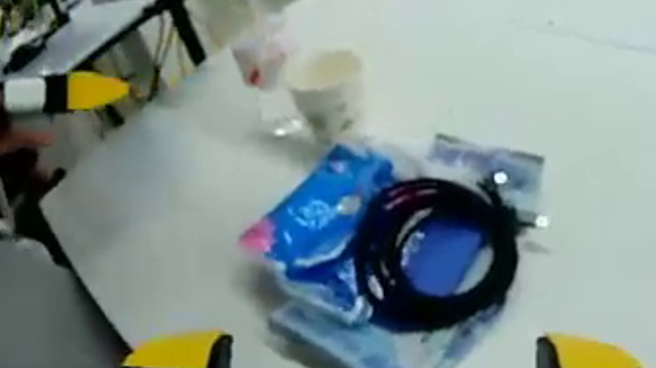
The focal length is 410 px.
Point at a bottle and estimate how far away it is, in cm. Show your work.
Location: (261, 47)
Edge pixels: (233, 57), (289, 46)
Size in pixels = √((289 − 233)² + (57 − 46)²) = 57 px
True size ≈ 5.6 cm
Distance = focal length × true size ÷ size in pixels = 410 × 5.6 ÷ 57 = 40.3 cm
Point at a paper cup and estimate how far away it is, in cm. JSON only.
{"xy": [335, 106], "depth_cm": 35.5}
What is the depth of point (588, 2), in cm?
56.7
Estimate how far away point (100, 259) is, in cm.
34.2
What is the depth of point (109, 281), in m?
0.319
